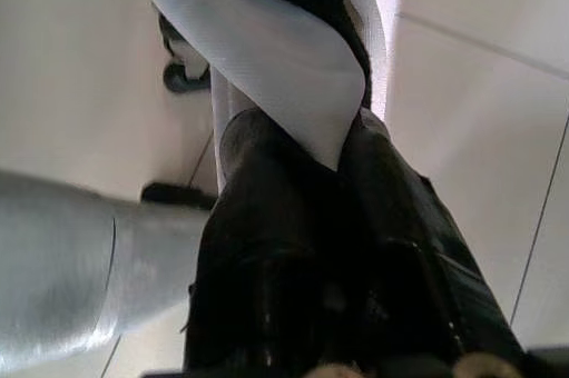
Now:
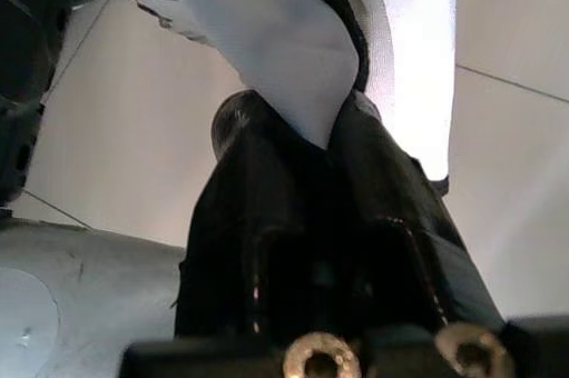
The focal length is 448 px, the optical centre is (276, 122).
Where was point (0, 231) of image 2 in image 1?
out of view
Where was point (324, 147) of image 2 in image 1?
on the gripper
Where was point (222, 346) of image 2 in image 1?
on the gripper
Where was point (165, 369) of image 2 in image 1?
on the gripper
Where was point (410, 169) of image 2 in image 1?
on the gripper
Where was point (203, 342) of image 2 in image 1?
on the gripper
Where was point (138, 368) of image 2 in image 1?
on the gripper
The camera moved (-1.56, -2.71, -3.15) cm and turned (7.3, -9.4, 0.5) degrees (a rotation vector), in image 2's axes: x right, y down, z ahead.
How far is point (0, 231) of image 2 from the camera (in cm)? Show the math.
Match in image 1: out of view, so can't triangulate
Estimated depth ≈ 18.7 cm
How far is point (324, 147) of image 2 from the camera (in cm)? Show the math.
Match in image 1: it moves with the camera, so can't triangulate
Estimated depth ≈ 6.8 cm
